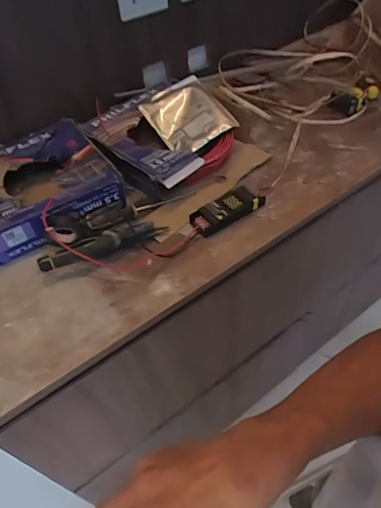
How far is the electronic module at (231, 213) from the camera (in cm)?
73.6
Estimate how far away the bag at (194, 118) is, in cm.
85.9
